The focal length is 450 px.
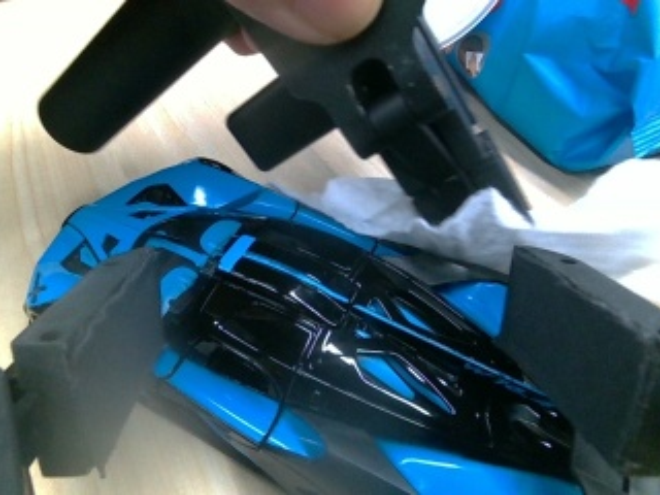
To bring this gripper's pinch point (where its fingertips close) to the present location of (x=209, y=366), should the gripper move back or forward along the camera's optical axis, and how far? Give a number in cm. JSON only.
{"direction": "back", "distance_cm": 1.9}

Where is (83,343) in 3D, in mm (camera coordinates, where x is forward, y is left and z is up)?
(58, 33, -13)

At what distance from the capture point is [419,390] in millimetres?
91

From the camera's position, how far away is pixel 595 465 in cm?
7.5

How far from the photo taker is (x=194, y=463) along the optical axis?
4.14 inches

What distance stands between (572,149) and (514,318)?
0.115 m

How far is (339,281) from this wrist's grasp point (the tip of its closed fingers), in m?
0.013

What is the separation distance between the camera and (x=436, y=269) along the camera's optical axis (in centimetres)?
11.3

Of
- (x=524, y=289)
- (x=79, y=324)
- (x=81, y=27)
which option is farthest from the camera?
(x=81, y=27)

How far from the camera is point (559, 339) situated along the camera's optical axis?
0.074 meters

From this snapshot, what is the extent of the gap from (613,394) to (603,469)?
0.018 m

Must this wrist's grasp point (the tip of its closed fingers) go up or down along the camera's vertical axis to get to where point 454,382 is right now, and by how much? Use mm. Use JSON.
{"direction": "down", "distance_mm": 21}

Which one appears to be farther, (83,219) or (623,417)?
(83,219)

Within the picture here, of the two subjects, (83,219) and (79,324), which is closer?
(79,324)

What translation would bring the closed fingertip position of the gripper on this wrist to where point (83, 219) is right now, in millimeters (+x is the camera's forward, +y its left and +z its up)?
(14, 73, 14)

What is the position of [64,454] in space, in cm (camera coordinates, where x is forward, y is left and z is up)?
(6.0, 3.7, -2.9)

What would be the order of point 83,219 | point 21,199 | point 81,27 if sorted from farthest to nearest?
point 81,27
point 21,199
point 83,219

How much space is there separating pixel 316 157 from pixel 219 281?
0.094 meters

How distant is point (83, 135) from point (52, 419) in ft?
0.330

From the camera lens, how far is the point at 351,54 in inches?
3.15

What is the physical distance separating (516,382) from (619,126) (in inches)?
4.71

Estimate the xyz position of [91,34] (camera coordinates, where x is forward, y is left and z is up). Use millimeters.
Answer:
(237, 132, 119)

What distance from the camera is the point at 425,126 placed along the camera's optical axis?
0.092 meters

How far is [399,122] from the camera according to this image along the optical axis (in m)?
0.086

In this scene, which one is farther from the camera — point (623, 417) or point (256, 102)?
point (256, 102)

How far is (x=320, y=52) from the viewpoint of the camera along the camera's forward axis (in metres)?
0.080

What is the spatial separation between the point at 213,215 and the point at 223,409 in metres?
0.054
